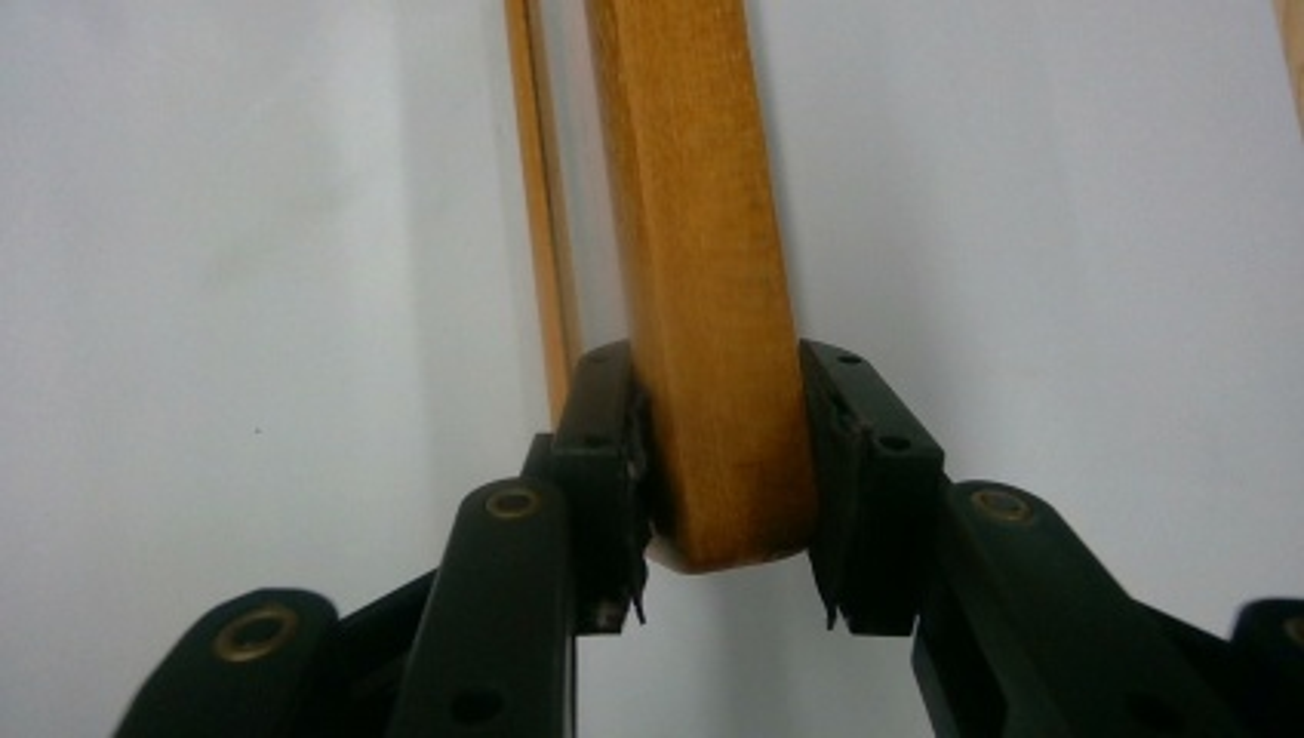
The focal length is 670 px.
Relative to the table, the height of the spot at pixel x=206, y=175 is 0 mm.
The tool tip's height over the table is 95 mm.
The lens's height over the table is 206 mm.
